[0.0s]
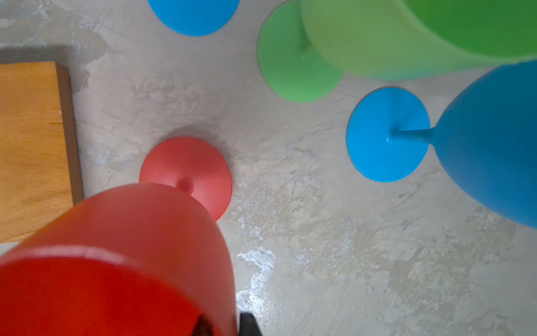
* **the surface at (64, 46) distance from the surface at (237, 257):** 210 mm
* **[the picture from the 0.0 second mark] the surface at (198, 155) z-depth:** 224 mm
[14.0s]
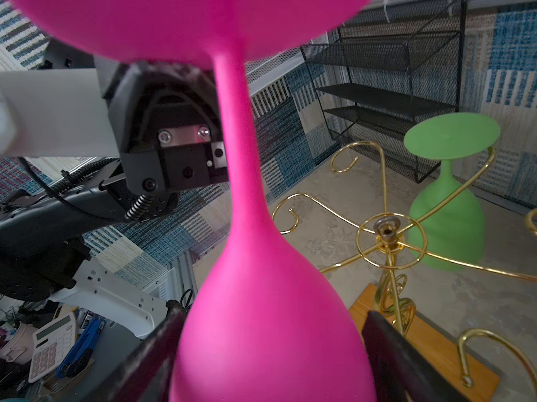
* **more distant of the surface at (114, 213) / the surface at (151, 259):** the surface at (151, 259)
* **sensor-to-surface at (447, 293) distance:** 421 mm
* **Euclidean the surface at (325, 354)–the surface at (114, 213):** 285 mm
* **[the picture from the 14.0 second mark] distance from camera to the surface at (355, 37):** 567 mm
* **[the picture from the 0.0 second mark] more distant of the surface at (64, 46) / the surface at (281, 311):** the surface at (281, 311)
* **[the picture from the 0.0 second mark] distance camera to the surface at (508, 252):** 308 mm
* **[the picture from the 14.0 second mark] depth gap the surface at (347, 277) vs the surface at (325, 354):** 456 mm
